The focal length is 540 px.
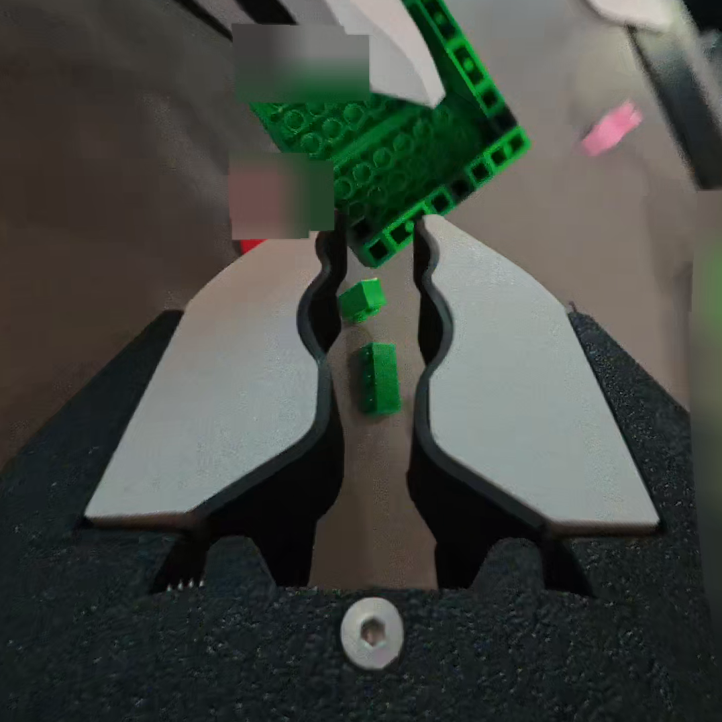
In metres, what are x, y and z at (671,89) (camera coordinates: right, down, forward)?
(0.279, -0.245, 0.436)

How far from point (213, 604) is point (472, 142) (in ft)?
0.493

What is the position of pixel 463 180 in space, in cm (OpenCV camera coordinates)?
(3.2, -5.7, 15.7)

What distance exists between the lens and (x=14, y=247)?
0.147 m

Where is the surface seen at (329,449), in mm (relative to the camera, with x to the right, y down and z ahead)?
(-4, 11, 78)

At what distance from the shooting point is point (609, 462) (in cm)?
7.2

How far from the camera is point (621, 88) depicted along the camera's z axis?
0.381 m

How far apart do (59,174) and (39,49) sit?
4.5 centimetres

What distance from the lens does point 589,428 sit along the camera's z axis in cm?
7.6

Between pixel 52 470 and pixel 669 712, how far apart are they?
6.9 cm

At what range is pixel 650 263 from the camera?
1.077 ft

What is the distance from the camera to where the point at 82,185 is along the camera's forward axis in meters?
0.159

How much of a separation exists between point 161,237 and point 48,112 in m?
0.051

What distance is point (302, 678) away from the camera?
0.053 metres

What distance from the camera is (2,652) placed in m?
0.059

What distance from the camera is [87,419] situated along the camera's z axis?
78 mm
